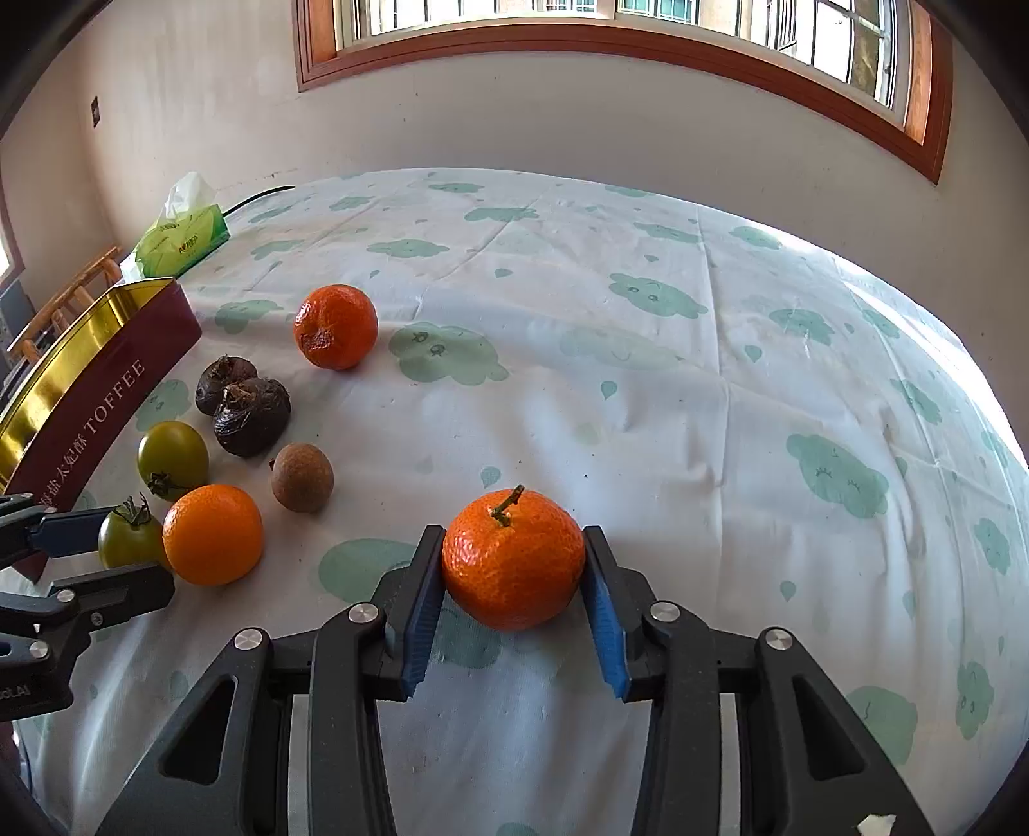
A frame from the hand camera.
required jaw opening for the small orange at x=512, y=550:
37 mm
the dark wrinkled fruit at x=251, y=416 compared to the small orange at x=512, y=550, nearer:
The small orange
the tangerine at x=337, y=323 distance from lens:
164 mm
